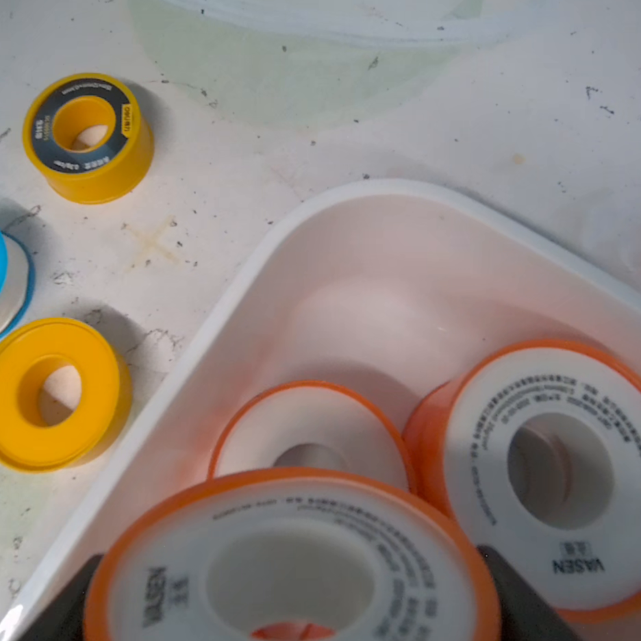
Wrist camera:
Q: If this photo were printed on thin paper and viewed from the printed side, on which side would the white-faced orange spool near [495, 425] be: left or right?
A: right
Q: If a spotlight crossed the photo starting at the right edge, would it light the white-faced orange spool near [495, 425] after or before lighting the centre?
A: before
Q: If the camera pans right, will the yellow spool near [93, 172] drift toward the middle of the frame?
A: no
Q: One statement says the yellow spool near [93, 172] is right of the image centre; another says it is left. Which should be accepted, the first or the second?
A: the second
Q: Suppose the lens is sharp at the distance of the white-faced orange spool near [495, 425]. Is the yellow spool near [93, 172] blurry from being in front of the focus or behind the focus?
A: behind the focus
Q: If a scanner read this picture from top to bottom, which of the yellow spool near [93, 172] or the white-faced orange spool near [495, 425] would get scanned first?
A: the yellow spool
